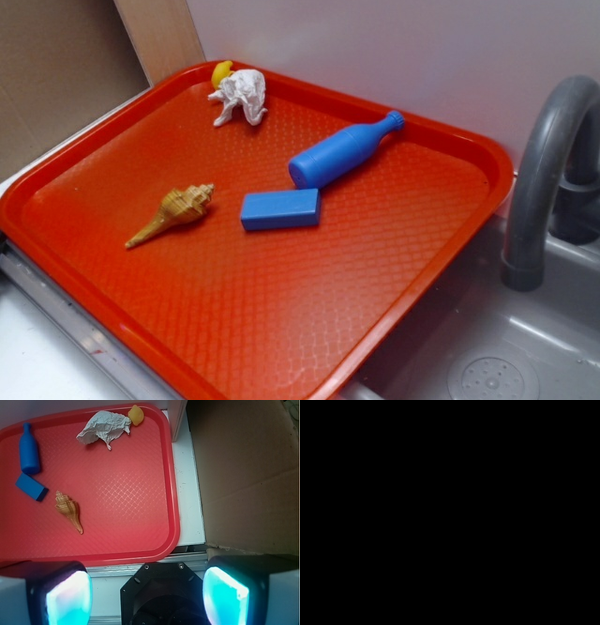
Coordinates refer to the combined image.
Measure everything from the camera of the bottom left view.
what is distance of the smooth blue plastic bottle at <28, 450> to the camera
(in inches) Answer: 11.2 inches
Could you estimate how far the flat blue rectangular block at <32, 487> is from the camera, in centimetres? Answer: 28.5 centimetres
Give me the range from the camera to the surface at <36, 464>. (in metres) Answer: 0.288 metres
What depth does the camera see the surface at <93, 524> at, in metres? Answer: 0.289 metres
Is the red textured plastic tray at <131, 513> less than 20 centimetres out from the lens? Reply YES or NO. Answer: NO
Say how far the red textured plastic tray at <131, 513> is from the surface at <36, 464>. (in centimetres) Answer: 21.0 centimetres
